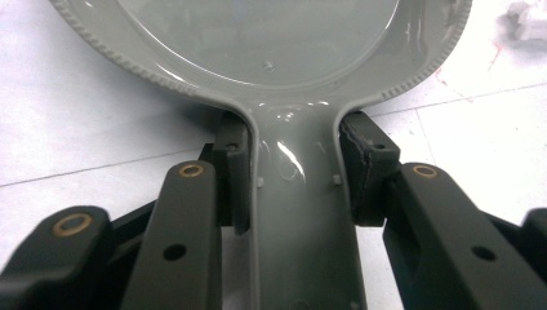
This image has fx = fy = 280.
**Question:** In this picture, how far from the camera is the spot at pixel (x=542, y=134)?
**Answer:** about 14.1 cm

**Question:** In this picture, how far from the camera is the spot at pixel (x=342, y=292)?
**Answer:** about 7.6 cm

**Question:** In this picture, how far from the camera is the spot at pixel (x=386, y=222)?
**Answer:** about 8.4 cm

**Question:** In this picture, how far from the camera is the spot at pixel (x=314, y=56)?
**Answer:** about 12.3 cm

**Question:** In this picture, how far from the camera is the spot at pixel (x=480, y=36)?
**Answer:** about 14.8 cm

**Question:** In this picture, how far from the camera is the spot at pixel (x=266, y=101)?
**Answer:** about 10.5 cm

